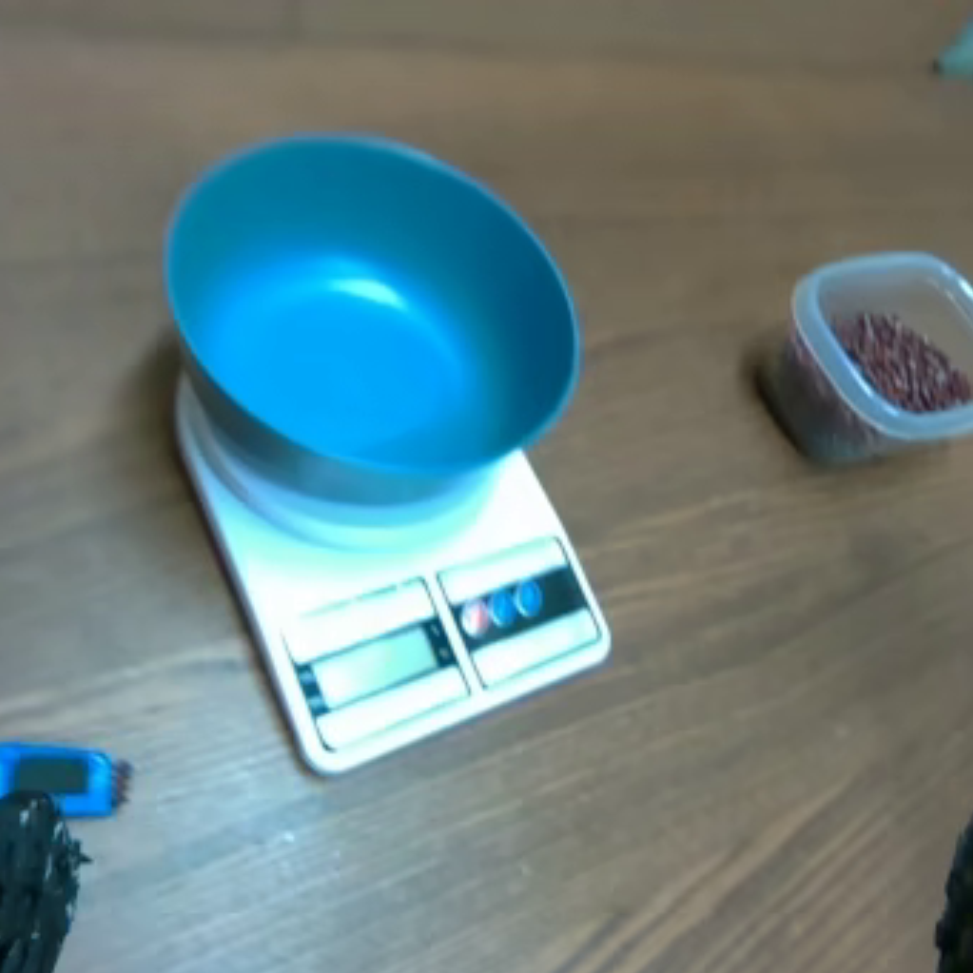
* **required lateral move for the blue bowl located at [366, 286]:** Left
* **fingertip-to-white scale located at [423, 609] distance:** 0.31 meters
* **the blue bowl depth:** 0.44 meters
